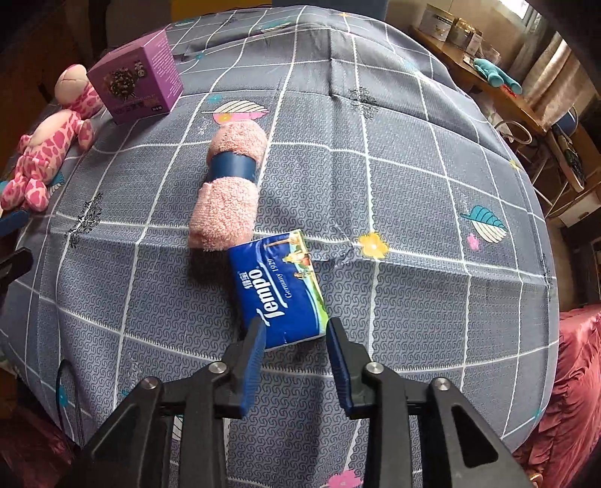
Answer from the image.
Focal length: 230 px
Before I pick it up, is the blue packet wider than 0.08m? (Y/N)
=> N
